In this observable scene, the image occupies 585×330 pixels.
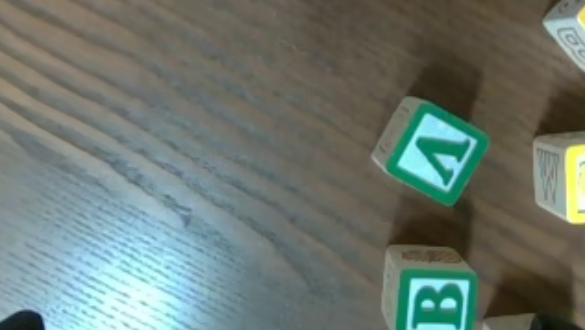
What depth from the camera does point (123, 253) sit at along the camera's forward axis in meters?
0.259

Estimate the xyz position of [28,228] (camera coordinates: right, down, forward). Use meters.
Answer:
(-0.113, 0.027, 0.256)

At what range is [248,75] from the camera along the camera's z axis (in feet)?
0.812

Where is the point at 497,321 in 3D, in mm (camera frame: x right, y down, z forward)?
(88, 67, 264)

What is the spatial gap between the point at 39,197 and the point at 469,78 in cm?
18.8

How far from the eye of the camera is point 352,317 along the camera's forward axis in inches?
10.50

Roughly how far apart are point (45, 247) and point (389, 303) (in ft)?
0.485

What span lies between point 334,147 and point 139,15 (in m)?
0.097

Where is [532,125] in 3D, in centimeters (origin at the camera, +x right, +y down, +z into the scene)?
(10.1, -1.7, 25.4)

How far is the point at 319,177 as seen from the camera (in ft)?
0.839

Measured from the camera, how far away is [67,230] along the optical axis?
25.7 cm

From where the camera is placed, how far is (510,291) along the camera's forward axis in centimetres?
26.6

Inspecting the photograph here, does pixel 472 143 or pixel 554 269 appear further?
pixel 554 269

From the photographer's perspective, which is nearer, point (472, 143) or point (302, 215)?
point (472, 143)

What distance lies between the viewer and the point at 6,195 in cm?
25.4

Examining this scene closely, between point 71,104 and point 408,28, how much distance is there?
14.3cm

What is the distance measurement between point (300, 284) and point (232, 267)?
0.030 meters

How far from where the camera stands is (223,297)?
0.865 feet

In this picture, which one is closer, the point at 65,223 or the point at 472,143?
the point at 472,143

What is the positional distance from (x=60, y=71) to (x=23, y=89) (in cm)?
1.8

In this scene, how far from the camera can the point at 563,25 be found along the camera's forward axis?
231 mm
